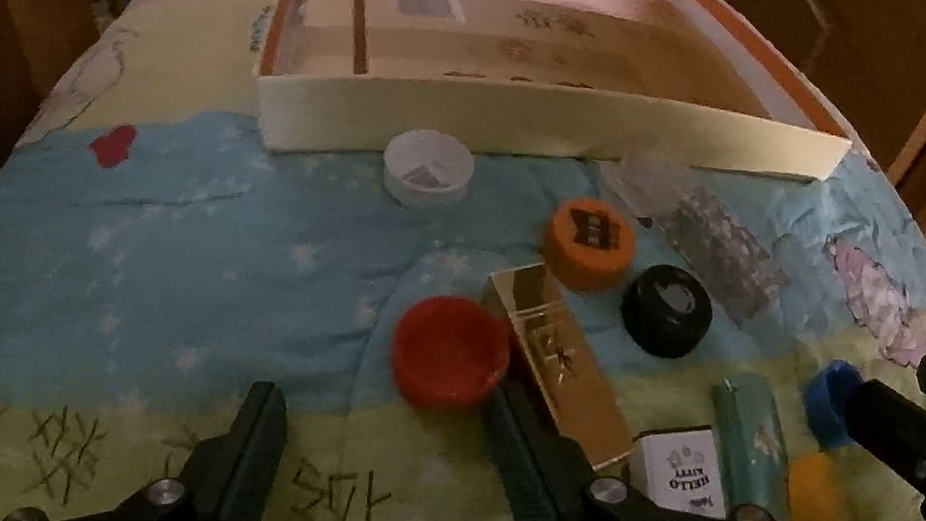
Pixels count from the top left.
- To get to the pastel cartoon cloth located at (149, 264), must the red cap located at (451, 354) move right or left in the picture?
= left
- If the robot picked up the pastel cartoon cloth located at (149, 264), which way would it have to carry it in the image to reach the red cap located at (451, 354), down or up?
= down
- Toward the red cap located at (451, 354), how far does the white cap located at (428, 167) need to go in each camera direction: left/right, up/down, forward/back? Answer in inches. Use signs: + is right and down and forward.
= +0.1, +2.2, -1.7
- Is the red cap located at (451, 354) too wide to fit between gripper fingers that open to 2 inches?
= No.
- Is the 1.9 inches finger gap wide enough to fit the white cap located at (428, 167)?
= Yes.
